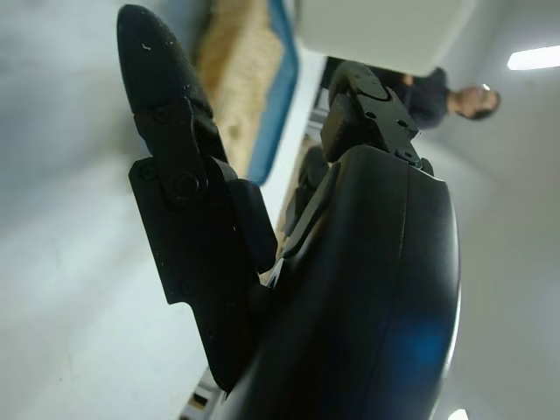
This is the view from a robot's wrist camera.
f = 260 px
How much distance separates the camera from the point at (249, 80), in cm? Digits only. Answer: 19.0
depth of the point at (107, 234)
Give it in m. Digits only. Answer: 0.153
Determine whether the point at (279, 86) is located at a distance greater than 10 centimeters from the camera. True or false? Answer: True
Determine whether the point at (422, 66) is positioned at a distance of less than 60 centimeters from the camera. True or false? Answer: True
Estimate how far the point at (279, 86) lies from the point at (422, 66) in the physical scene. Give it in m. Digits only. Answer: 0.167
